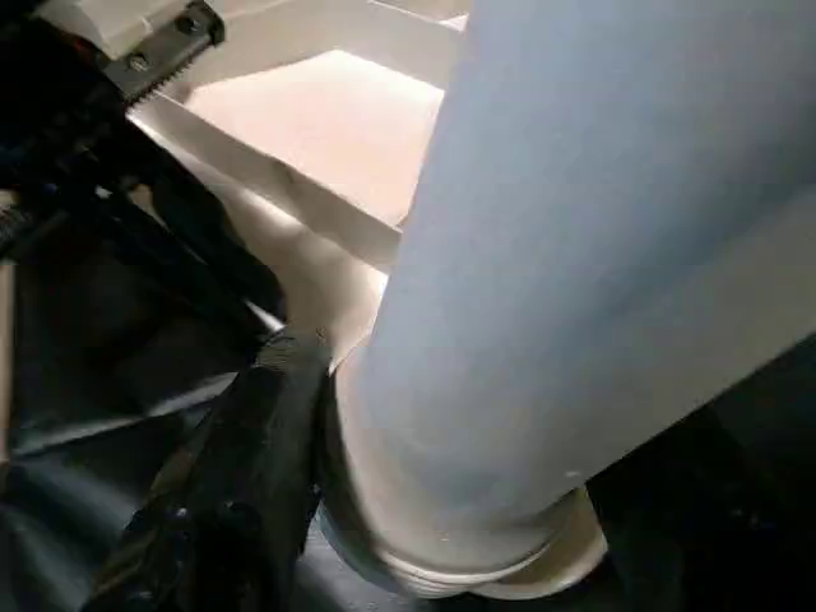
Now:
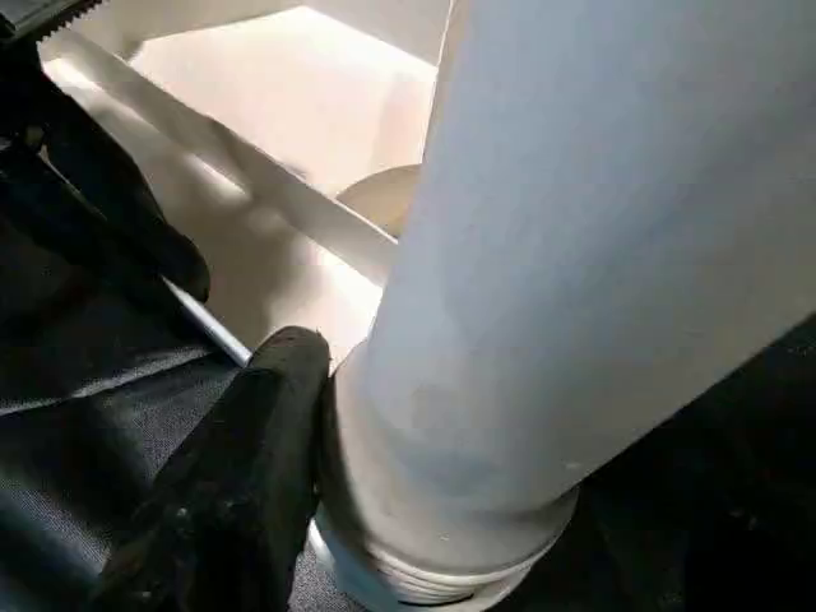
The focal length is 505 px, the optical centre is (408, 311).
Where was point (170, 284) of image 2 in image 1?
[253, 307]
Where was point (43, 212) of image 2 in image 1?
[144, 245]
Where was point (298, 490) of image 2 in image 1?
on the gripper
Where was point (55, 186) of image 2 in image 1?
[153, 223]
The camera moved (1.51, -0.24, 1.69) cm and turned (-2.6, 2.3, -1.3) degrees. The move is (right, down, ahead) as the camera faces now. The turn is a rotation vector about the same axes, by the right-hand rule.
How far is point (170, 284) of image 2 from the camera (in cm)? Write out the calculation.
Same point in image 1: (253, 307)
Lens distortion: small
Without the rotation = (253, 307) rotated by (2.6, -2.3, 1.3) degrees = (231, 280)
Shift in x = 231 - 170 = 61 px
Pixels from centre = 231 - 408 = -177 px
Depth = (focal length · move right - pixels from centre · move ahead) / shift = (505 · 1.51 - (-177) · 1.69) / 61 = (762.55 - (-299.13)) / 61 = 1061.68 / 61 = 17.4 cm
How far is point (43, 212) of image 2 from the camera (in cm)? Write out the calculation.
Same point in image 1: (144, 245)
Lens distortion: small
Without the rotation = (144, 245) rotated by (2.6, -2.3, 1.3) degrees = (117, 213)
Shift in x = 117 - 43 = 74 px
Pixels from centre = 117 - 408 = -291 px
Depth = (focal length · move right - pixels from centre · move ahead) / shift = (505 · 1.51 - (-291) · 1.69) / 74 = (762.55 - (-491.79)) / 74 = 1254.34 / 74 = 17.0 cm
